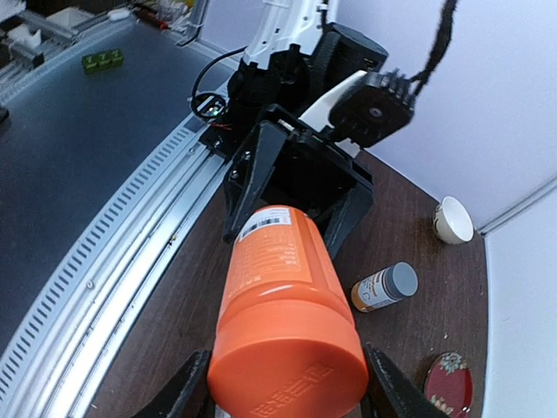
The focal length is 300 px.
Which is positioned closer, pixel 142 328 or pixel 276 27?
pixel 142 328

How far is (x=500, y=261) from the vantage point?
2.198 feet

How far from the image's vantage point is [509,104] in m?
0.517

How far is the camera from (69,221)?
34.0 centimetres

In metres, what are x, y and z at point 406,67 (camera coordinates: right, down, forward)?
(0.274, -0.310, 0.568)

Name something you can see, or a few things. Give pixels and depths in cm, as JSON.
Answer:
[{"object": "grey-capped bottle", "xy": [385, 287], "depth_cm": 39.1}]

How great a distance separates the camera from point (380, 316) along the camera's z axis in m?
0.468

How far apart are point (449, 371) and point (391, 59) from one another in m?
0.664

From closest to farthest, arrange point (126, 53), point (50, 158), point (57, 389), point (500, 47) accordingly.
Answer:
point (57, 389), point (50, 158), point (500, 47), point (126, 53)

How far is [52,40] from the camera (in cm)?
48.0

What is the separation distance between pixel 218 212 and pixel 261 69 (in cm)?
23.3

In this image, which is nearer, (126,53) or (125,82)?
(125,82)

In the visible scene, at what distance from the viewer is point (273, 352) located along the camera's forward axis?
7.2 cm

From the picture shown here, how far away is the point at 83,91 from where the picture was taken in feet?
1.482

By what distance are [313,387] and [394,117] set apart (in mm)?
140

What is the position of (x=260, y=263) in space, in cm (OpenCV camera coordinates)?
(-0.8, 2.1, 10.8)

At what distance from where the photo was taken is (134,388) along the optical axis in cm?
27.9

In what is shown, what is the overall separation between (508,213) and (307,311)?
919 millimetres
